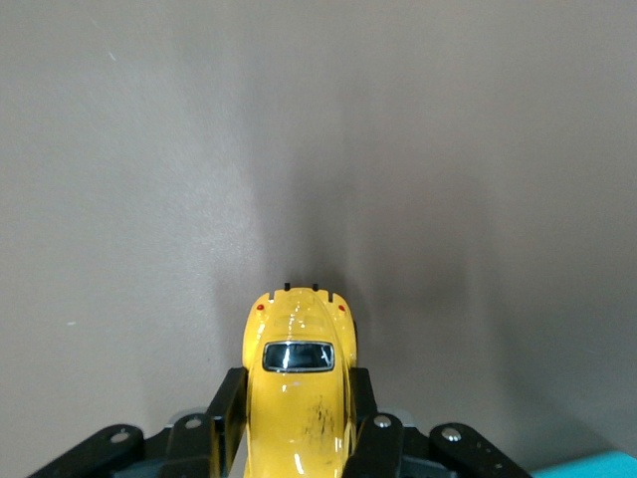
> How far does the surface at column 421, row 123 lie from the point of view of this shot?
21.5 cm
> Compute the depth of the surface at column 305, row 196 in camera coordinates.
21.2 cm
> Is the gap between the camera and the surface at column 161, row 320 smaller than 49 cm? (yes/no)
yes
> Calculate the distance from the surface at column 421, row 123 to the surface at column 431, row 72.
2.9 cm
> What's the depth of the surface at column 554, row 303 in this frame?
22.7 cm
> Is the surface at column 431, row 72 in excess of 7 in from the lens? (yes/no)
yes
